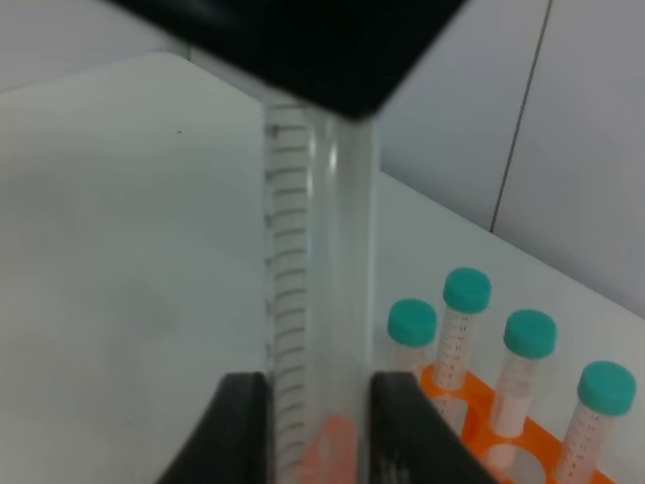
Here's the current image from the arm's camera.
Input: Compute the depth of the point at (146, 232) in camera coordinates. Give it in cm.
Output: 55 cm
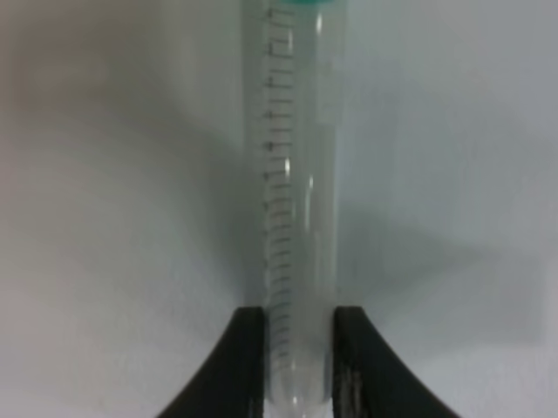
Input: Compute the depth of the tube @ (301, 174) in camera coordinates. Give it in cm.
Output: 12 cm
